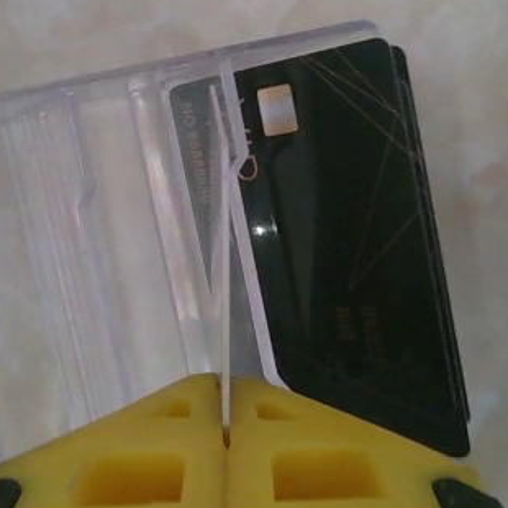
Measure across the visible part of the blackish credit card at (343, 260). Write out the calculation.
True size ≈ 4.0 cm
Edge pixels: (258, 276), (437, 244)
Size in pixels = sqrt((437 - 258)^2 + (276 - 244)^2) = 182 px
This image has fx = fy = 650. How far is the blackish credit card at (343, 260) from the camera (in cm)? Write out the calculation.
Distance from the camera = focal length * true size / size in pixels = 650 * 4.0 / 182 = 14.3 cm
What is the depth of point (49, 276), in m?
0.185
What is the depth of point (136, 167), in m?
0.190
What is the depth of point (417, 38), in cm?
21.1
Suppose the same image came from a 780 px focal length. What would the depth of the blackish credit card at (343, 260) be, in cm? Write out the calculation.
Distance from the camera = focal length * true size / size in pixels = 780 * 4.0 / 182 = 17.1 cm
